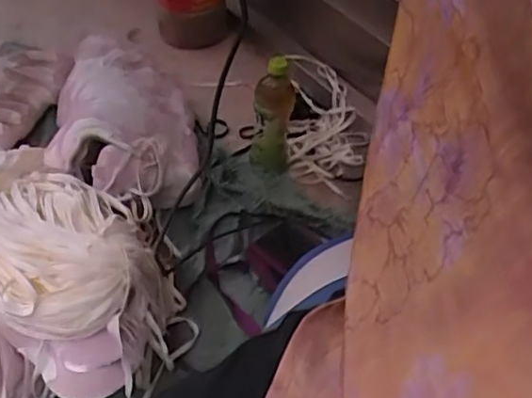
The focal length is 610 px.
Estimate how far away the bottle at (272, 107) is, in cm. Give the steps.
Endpoints: (278, 55), (268, 171)
Real size ≈ 20.6 cm
Size in pixels = sqrt((278 - 268)^2 + (171 - 55)^2) = 116 px
Distance from the camera = focal length * real size / size in pixels = 610 * 20.6 / 116 = 108.3 cm
